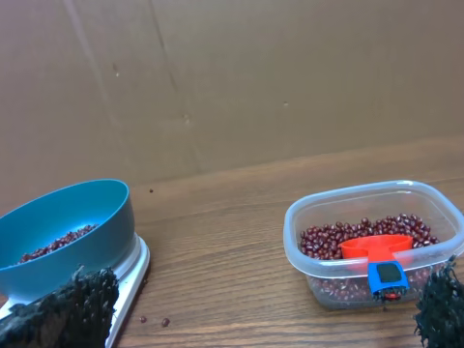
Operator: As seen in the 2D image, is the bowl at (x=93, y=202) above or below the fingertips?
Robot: The bowl at (x=93, y=202) appears above the fingertips in the 2D image.
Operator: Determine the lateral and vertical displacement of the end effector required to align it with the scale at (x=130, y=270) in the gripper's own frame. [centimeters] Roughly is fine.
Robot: The alignment correction needed for the scale at (x=130, y=270) in the gripper's own frame is 17 cm to the left and 19 cm down.
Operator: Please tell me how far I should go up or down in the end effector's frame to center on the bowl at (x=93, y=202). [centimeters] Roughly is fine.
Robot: The up/down move of the end effector in its own frame that lines it up with the bowl at (x=93, y=202) is 15 cm down.
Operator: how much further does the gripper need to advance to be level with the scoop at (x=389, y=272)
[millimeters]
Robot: 84 mm along the approach axis.
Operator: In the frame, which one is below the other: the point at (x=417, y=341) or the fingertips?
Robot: In the frame, the point at (x=417, y=341) is below the fingertips.
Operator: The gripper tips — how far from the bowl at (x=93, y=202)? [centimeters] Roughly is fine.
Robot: That's about 42 cm.
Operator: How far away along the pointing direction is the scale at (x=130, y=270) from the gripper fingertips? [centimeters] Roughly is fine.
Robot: It's 22 cm.
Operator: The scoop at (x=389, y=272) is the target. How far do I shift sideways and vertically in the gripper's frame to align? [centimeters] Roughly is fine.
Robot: Aligning the claw with the scoop at (x=389, y=272) in the gripper's frame takes 7 cm to the right and 7 cm down.
